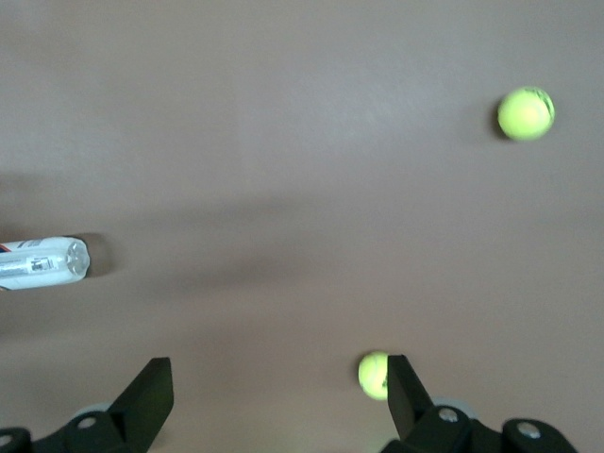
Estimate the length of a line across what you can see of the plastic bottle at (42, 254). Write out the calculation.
Real span: about 7.0 cm
Edges: (40, 238), (46, 285)
Apparent span = sqrt((46 - 40)^2 + (285 - 238)^2) = 47 px
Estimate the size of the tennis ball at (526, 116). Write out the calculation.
Real span: about 7.0 cm
Edges: (526, 87), (526, 140)
Apparent span = 140 - 87 = 53 px
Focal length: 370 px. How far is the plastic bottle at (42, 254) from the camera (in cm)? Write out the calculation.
Depth = focal length * real span / apparent span = 370 * 7.0 / 47 = 55.1 cm
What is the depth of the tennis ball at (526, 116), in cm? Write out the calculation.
Depth = focal length * real span / apparent span = 370 * 7.0 / 53 = 48.9 cm
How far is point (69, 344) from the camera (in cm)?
63.4
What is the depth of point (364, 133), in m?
0.55
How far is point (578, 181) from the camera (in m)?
0.56
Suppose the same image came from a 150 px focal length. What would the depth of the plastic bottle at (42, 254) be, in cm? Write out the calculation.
Depth = focal length * real span / apparent span = 150 * 7.0 / 47 = 22.3 cm
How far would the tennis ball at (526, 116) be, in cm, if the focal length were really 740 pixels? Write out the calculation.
Depth = focal length * real span / apparent span = 740 * 7.0 / 53 = 97.7 cm
